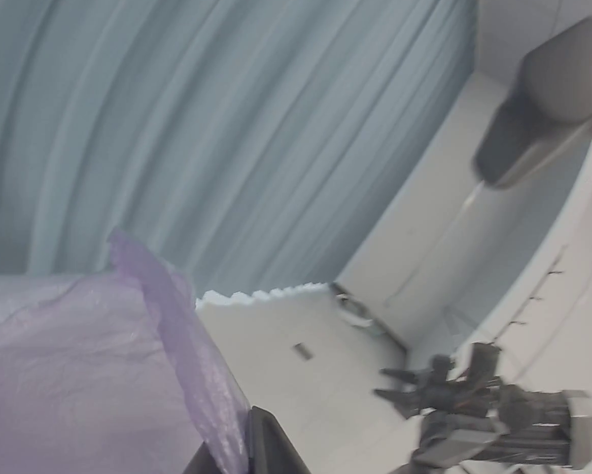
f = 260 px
Range to pixel (122, 110) in centimeters? Return JSON.
Answer: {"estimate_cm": 52.3}
Checking: how far is pixel (350, 380) from my camera right now in centimeters? Return JSON.
Answer: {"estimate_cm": 140.9}
Check whether pixel (359, 278) lies at a greater depth than pixel (243, 209). Return JSON.
Answer: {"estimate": true}
Which is closest to the camera between pixel (223, 57) and pixel (447, 243)? Return JSON.
Answer: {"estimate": "pixel (223, 57)"}
Need depth of pixel (237, 128) from the camera. [centimeters] Return JSON.
Answer: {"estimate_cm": 84.6}
